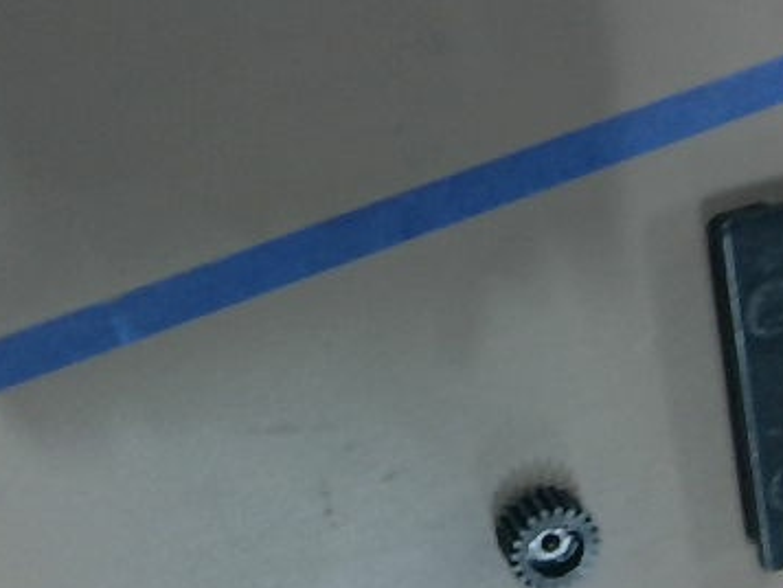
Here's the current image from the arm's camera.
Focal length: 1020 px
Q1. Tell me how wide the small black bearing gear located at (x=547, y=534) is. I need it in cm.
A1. 2.0 cm.

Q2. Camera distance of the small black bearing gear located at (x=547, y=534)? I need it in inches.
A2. 8.9 in.

